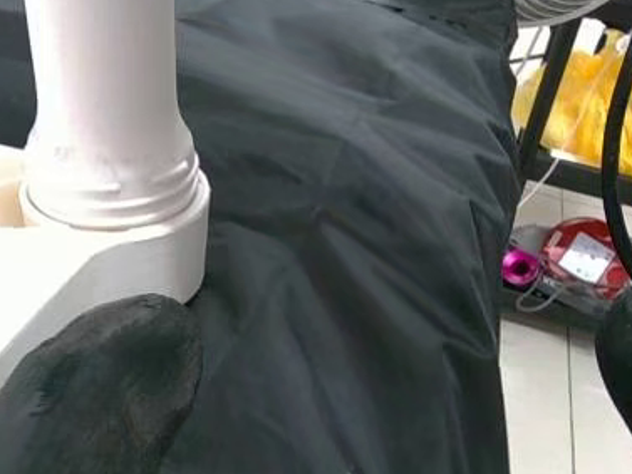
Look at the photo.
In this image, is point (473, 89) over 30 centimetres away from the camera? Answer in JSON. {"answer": true}
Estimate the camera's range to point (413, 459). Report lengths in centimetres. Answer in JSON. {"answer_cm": 18}
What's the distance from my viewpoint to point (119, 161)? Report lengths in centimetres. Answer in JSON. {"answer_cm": 19}
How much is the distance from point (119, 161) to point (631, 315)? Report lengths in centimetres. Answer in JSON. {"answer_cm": 14}
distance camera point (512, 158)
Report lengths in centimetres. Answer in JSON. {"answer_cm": 38}
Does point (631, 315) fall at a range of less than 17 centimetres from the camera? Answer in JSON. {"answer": true}
